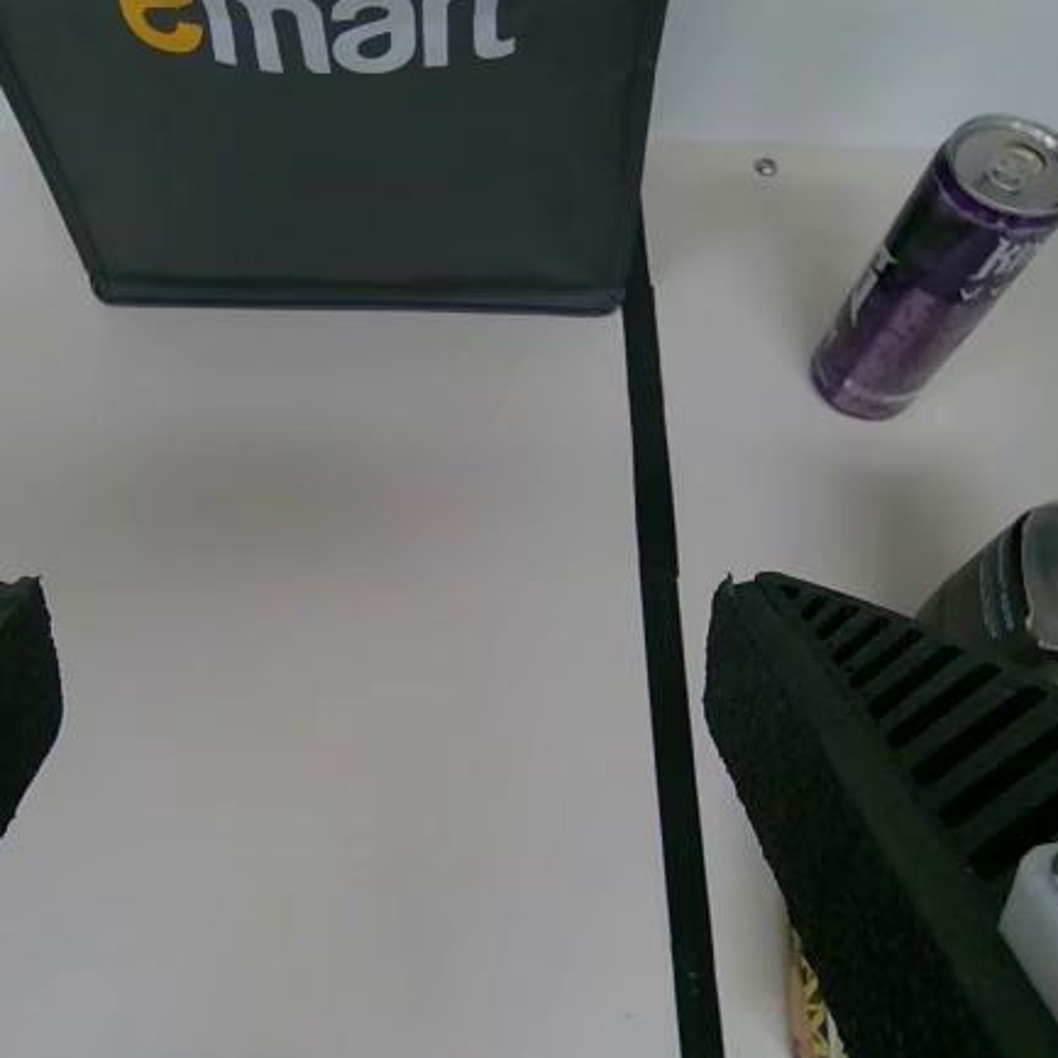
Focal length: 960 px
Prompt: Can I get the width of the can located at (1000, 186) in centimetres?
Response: 5.4

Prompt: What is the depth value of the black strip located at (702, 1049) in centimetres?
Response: 38.4

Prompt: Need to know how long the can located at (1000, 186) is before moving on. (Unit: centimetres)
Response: 15.6

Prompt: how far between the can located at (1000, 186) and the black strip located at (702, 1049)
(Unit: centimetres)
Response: 36.5

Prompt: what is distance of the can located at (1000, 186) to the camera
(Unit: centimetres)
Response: 37.8

